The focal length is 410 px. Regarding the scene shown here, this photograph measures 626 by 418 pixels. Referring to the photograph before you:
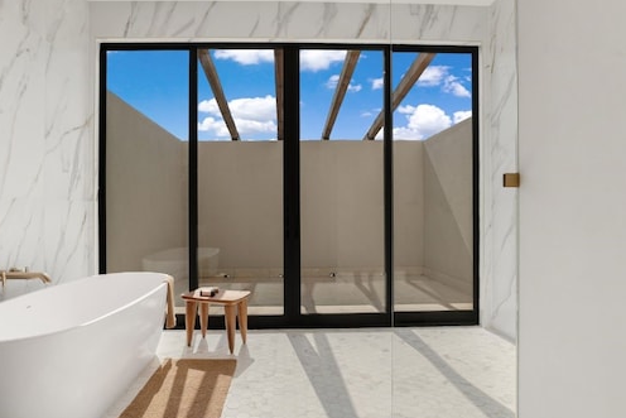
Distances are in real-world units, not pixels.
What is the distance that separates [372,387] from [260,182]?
206cm

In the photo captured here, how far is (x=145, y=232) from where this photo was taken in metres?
3.79

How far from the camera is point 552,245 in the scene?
3.46 ft

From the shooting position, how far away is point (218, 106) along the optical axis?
12.6 feet

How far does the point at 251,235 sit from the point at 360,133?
1.39 metres

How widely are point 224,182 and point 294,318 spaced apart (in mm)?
1452

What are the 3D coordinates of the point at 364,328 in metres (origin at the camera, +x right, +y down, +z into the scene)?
(0.46, 1.09, 3.75)

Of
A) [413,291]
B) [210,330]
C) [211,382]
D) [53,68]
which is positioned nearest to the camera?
[413,291]

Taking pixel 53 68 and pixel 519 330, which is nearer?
pixel 519 330

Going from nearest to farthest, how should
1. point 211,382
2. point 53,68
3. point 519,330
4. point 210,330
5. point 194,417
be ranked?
point 519,330
point 194,417
point 211,382
point 53,68
point 210,330

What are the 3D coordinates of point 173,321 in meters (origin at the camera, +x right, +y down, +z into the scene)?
(-1.00, 0.80, 2.88)

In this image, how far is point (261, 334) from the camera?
3.64 meters

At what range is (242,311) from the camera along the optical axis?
3314 mm

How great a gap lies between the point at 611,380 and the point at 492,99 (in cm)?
75

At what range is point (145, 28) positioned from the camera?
3617 mm

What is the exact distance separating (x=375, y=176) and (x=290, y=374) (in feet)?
5.69

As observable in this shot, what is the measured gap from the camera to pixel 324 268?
3.88m

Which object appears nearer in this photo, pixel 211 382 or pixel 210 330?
pixel 211 382

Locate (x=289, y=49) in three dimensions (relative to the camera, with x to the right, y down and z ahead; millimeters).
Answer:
(-226, -1511, 3824)

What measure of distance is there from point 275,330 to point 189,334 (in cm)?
82

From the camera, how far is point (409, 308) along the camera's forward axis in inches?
64.4

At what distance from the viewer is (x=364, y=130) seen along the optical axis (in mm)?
3513
